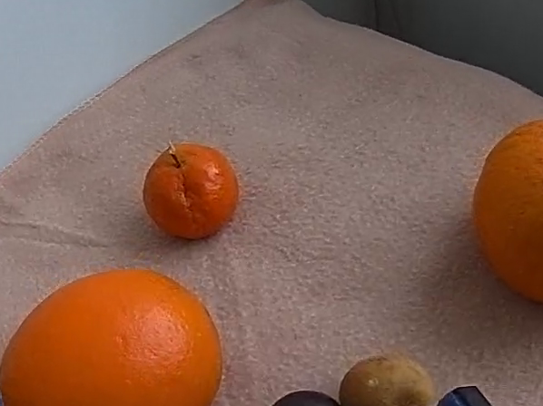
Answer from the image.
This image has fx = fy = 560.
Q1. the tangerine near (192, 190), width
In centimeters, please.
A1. 4.0 cm.

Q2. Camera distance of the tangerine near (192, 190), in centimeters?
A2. 22.6 cm.

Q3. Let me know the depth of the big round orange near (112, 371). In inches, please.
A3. 6.0 in.

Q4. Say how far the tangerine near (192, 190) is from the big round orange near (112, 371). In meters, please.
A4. 0.094 m.

